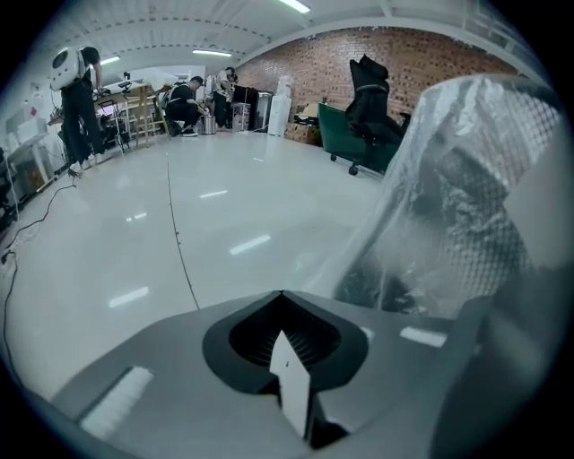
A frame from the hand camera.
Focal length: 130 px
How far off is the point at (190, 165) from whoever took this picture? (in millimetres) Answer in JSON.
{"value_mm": 569}
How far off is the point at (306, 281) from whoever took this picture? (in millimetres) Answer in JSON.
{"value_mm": 220}
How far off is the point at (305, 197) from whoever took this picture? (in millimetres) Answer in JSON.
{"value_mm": 457}
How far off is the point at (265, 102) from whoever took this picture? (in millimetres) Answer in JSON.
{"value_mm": 2506}
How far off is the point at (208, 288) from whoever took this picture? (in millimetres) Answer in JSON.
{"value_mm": 182}
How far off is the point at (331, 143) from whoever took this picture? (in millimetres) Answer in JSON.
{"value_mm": 1587}
